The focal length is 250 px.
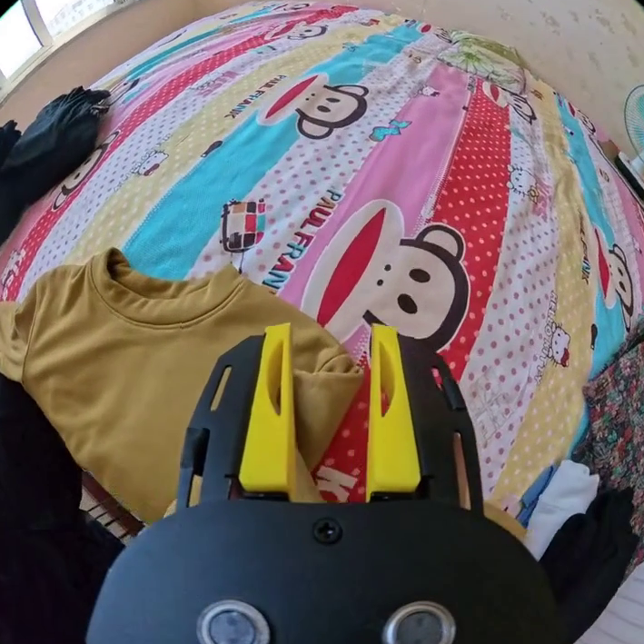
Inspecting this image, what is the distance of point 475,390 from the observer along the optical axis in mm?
297

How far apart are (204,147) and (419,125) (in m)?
0.43

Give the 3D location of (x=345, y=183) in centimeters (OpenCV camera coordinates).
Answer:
(3.7, -22.3, 38.0)

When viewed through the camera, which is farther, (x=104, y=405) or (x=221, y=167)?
(x=221, y=167)

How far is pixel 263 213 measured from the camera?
36.6cm

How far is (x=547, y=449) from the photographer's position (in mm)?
273

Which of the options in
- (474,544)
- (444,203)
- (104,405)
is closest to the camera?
(474,544)

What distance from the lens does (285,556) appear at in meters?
0.04

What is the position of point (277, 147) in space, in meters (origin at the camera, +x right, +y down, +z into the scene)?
(-0.082, -0.317, 0.403)

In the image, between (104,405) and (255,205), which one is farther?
(255,205)

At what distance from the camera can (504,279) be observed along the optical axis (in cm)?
33.4

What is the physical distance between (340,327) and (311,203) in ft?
0.65

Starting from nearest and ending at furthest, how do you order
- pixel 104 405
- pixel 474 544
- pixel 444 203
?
pixel 474 544
pixel 104 405
pixel 444 203

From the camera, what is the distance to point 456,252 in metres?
0.34

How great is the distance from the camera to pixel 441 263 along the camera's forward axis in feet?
1.11

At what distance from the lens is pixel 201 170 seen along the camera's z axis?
0.38 m

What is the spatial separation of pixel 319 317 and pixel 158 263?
259mm

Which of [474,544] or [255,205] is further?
[255,205]

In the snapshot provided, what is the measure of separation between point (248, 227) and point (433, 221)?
281 millimetres

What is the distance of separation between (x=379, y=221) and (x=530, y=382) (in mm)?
333

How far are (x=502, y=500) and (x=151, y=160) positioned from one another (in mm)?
855

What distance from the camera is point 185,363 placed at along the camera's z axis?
286mm

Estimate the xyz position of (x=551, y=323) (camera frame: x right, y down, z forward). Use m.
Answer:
(0.377, -0.003, 0.317)
